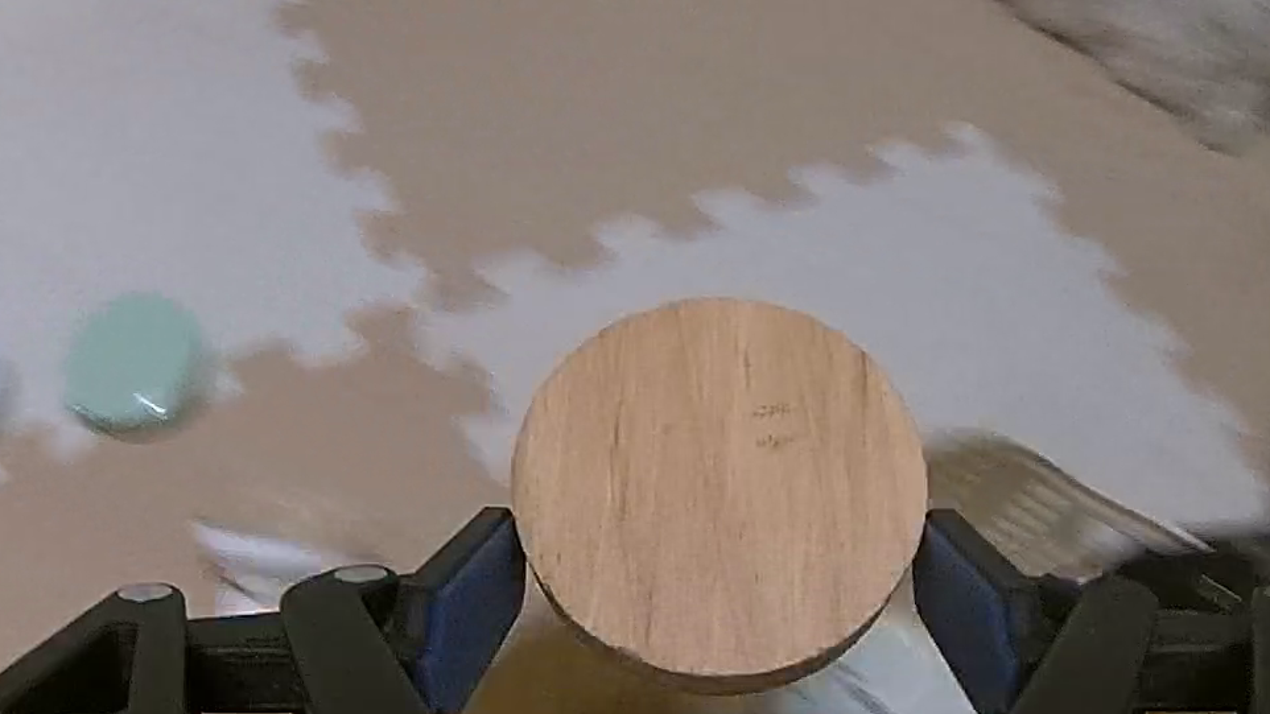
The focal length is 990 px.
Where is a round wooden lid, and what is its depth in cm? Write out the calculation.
Pixel: (718, 478)
Endpoints: (535, 398), (902, 576)
Span in pixels = √((902 - 535)² + (576 - 398)²) = 408 px
Actual span ≈ 5.9 cm
Depth = focal length × actual span / span in pixels = 990 × 5.9 / 408 = 14.3 cm
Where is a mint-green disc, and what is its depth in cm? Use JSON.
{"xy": [131, 371], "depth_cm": 28.4}
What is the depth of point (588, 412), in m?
0.143
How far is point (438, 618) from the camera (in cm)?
10.6
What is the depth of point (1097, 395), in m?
0.387
